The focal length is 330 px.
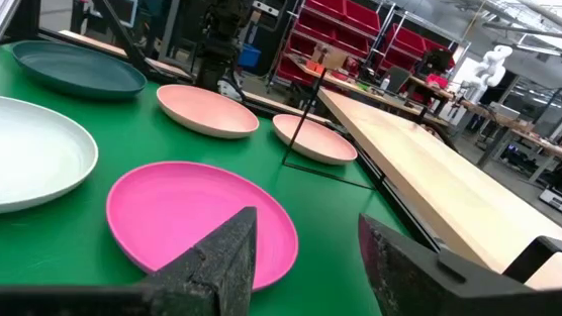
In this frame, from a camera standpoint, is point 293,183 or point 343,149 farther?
point 343,149

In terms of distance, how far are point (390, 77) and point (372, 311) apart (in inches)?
143.05

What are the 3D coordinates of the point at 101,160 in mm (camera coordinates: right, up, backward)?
(-211, -2, -373)

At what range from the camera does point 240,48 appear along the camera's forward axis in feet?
2.294

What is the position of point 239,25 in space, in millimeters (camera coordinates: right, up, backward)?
(-75, 235, -577)

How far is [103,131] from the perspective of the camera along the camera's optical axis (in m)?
0.430

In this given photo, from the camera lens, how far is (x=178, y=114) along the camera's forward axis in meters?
0.519

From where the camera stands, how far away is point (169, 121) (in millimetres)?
536

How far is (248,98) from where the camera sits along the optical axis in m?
0.777

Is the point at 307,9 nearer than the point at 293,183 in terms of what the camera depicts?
No

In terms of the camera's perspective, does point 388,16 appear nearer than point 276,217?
No

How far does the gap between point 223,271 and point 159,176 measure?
1.059 ft

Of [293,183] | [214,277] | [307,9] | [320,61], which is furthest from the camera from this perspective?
[307,9]

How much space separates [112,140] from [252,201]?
0.662ft

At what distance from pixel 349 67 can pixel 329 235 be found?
3209mm

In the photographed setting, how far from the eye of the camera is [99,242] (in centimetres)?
26.9

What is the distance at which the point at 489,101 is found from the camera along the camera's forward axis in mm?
3516

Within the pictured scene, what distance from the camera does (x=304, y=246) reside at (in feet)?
1.262

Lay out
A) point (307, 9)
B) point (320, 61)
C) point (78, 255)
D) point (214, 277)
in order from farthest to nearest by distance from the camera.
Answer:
point (307, 9), point (320, 61), point (78, 255), point (214, 277)

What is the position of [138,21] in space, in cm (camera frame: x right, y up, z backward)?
(-107.2, 102.7, -241.0)

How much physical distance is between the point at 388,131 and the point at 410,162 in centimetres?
10.2

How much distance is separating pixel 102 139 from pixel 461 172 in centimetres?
44.0

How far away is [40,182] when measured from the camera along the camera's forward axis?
0.296 m
